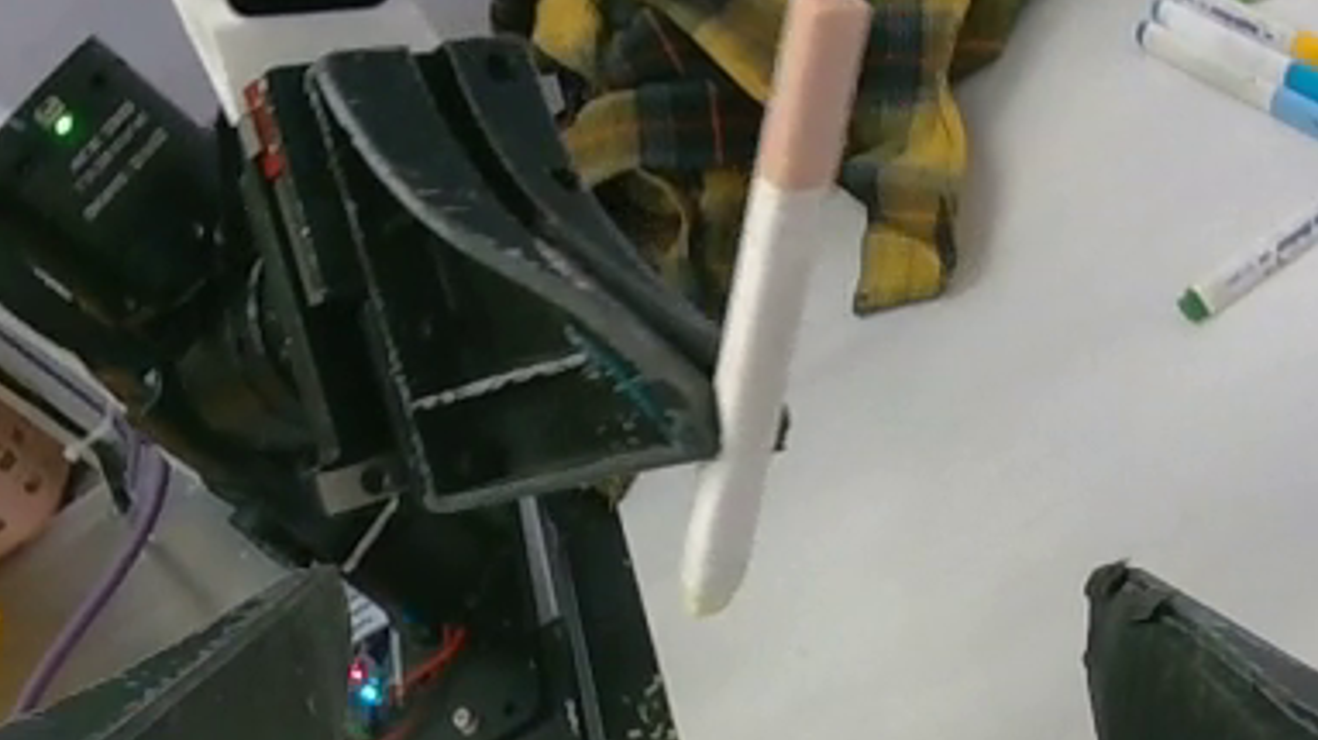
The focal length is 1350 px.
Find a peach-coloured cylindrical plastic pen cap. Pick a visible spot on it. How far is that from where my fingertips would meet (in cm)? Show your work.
Where the fingertips would meet: at (716, 587), depth ≈ 14.9 cm
Peach-coloured cylindrical plastic pen cap: at (827, 18), depth ≈ 20.1 cm
Forward = object depth - fingertip depth = 20.1 - 14.9 = 5.2 cm
Right of the fingertips ≈ 1.6 cm
Down from the fingertips ≈ -7.9 cm
Total distance = √(forward² + right² + down²) = √(5.2² + 1.6² + (-7.9)²) = 9.6 cm
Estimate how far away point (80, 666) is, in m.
0.782
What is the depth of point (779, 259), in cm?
22.1
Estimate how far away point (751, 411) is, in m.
0.237
